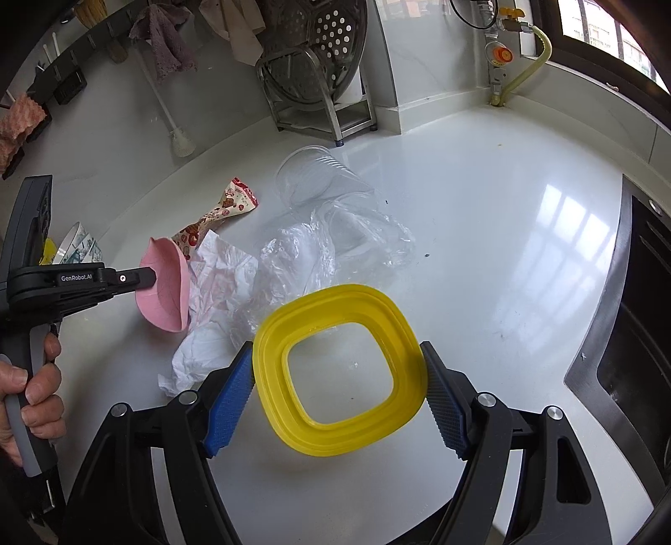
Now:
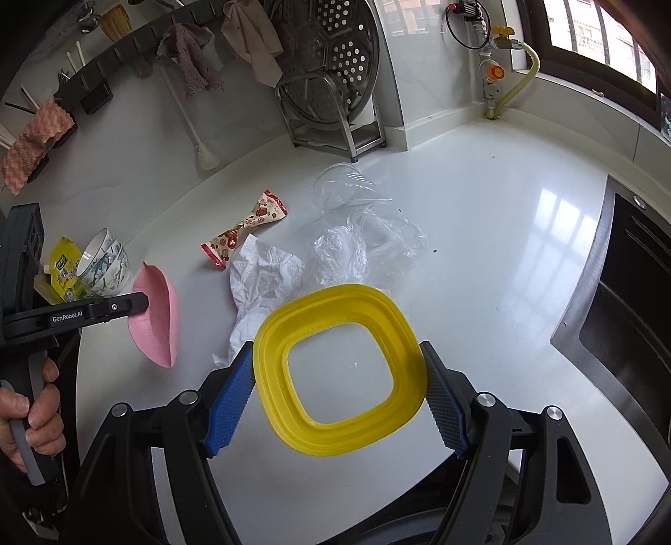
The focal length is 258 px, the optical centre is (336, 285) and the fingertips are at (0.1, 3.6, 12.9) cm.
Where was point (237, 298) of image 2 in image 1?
[191, 306]
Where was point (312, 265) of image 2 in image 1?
[260, 278]
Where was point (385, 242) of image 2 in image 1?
[361, 244]
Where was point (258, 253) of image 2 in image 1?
[218, 253]
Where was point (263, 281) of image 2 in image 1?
[218, 288]
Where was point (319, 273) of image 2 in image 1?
[269, 289]
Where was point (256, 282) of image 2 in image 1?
[211, 288]
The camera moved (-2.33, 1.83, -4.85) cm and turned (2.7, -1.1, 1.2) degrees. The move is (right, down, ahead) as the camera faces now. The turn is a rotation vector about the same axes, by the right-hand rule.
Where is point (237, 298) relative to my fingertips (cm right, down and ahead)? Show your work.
Same point in image 1: (191, 306)
Lens distortion: too large to triangulate
Depth ≈ 25.9 cm
Right of the camera ≈ -10.6 cm
Down from the camera ≈ 1.3 cm
From the fingertips = (right, down, depth) − fingertips = (-10.6, 1.3, 25.9) − (0.1, 3.6, 12.9) = (-10.7, -2.3, 13.0) cm
Between the fingers? no
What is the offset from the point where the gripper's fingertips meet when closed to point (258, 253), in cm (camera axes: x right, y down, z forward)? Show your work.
Same point in image 1: (218, 253)
Lens distortion: too large to triangulate
Depth ≈ 28.5 cm
Right of the camera ≈ -8.9 cm
Down from the camera ≈ -3.7 cm
From the fingertips = (right, down, depth) − fingertips = (-8.9, -3.7, 28.5) − (0.1, 3.6, 12.9) = (-9.0, -7.3, 15.6) cm
Between the fingers? no
